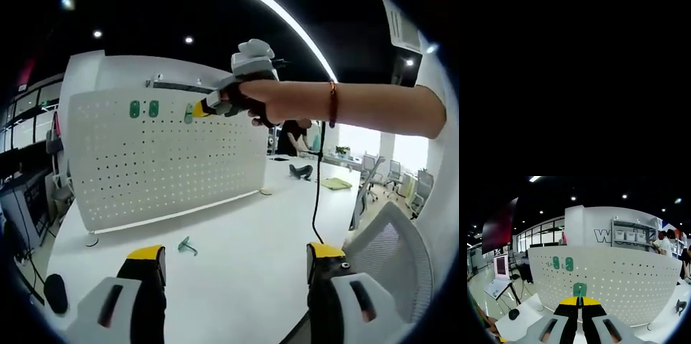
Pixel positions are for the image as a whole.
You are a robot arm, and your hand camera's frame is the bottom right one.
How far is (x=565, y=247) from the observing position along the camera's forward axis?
213mm

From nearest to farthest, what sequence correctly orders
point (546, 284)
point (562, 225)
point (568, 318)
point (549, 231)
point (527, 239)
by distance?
point (568, 318) → point (546, 284) → point (562, 225) → point (549, 231) → point (527, 239)

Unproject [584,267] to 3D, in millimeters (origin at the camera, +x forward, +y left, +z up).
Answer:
(209, -12, -14)

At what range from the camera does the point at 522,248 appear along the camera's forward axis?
14.849ft

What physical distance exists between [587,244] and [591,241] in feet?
0.615

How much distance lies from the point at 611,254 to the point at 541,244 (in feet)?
9.820

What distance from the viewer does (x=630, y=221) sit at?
1.413 m

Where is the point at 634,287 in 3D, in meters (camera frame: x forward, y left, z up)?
(0.168, -0.161, -0.074)

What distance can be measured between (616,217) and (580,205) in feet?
4.526

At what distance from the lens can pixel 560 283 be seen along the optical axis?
0.854ft

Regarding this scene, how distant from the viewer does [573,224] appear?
2334 millimetres

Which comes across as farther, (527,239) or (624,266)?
(527,239)

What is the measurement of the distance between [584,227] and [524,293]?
9.197ft

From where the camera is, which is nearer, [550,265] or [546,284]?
[550,265]

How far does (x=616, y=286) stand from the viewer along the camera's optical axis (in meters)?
0.189

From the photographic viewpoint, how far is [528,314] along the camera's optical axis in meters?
0.285

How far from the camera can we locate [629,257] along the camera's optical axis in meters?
0.157
